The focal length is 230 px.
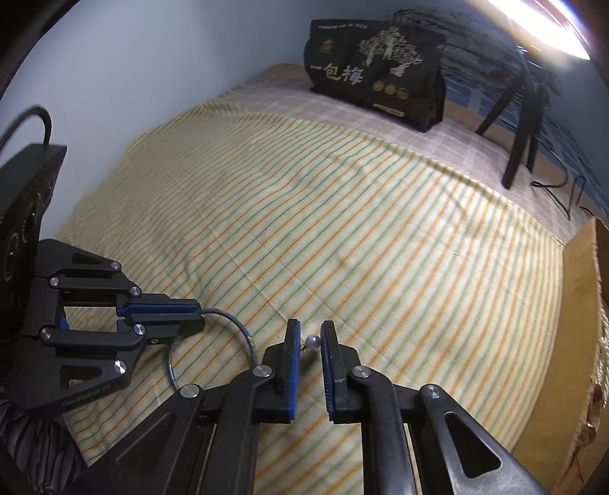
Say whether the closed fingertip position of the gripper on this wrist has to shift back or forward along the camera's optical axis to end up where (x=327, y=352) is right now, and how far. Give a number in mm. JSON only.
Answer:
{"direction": "back", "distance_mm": 36}

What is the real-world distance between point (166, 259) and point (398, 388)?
7.66 inches

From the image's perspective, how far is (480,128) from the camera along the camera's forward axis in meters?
0.243

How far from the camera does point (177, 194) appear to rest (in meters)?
0.219

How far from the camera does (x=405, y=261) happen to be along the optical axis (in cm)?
15.6

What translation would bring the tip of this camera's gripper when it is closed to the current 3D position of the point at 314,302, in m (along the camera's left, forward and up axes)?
(-0.004, 0.019, 0.012)

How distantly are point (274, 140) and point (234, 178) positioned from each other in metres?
0.075

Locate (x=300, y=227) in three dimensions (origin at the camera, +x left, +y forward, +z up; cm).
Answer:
(0.4, 17.9, 2.9)

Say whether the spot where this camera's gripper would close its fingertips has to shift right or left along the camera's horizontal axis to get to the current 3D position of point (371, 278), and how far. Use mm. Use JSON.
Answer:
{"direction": "right", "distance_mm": 42}

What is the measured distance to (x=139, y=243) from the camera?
7.62 inches

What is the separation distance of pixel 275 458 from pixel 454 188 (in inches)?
10.25

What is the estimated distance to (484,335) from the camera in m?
0.120

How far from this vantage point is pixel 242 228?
18.6cm

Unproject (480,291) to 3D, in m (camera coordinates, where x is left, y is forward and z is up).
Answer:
(-0.127, 0.136, -0.020)

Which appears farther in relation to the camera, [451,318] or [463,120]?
[463,120]

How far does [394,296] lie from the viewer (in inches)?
5.65

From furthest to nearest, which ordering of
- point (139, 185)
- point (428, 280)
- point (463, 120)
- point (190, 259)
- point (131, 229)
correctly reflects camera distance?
point (463, 120) → point (139, 185) → point (131, 229) → point (190, 259) → point (428, 280)

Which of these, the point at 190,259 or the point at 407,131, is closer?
the point at 190,259

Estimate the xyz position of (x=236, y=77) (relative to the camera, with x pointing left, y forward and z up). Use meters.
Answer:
(0.161, 0.393, 0.431)

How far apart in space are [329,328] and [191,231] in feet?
0.493

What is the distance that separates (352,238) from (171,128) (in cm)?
38.3

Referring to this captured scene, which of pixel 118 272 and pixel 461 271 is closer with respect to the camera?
pixel 118 272

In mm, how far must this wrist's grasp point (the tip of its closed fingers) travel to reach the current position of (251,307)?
44

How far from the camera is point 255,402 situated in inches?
2.65

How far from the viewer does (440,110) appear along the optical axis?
0.800 feet

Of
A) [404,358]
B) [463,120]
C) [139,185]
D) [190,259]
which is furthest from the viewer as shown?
[463,120]

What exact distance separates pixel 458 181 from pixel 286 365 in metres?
0.228
